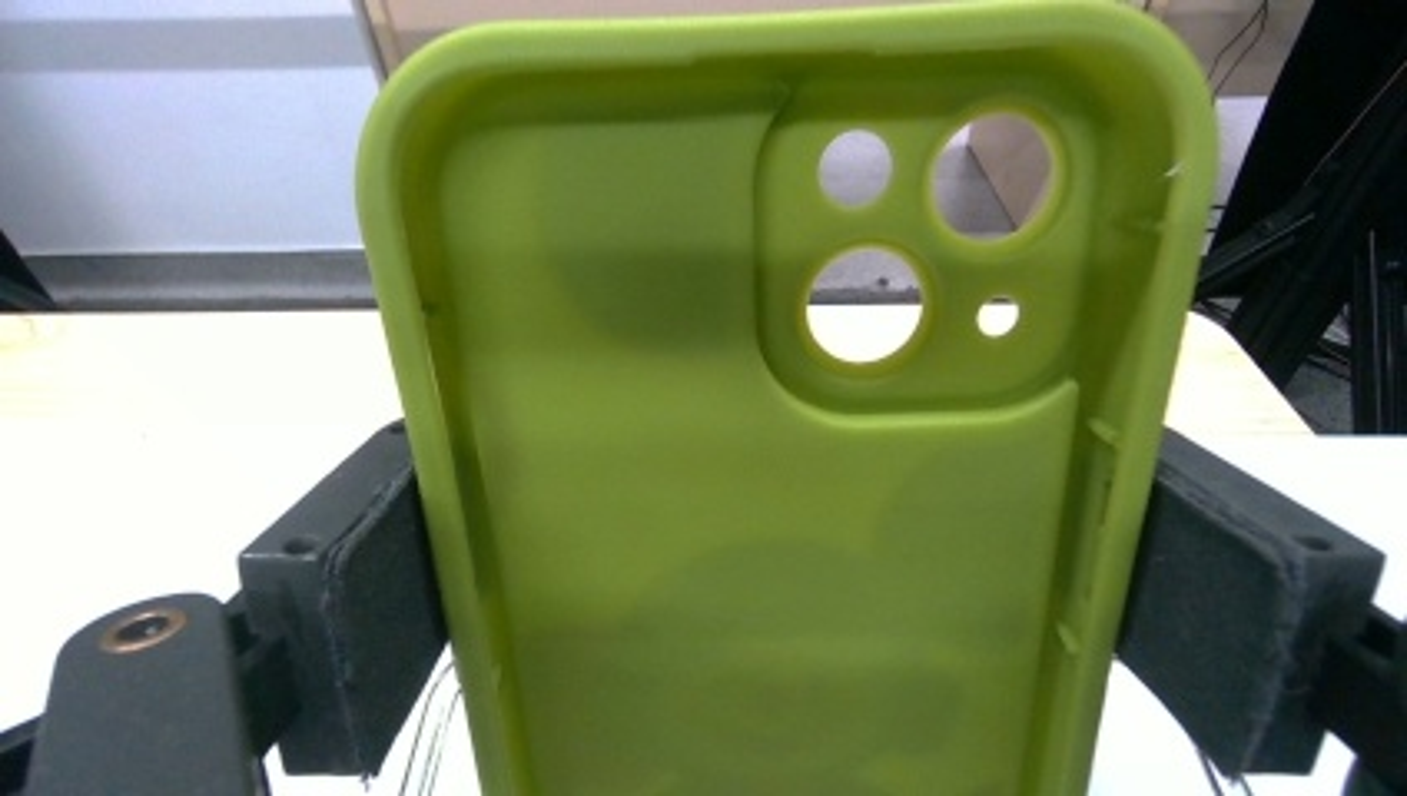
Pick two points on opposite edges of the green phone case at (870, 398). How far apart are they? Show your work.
True size: about 7.7 cm
Endpoints: (403, 398), (1166, 398)
Size in pixels = 1166 - 403 = 763 px
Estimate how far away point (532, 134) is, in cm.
7.0
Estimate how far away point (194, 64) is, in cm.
115.6
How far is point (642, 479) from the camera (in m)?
0.080
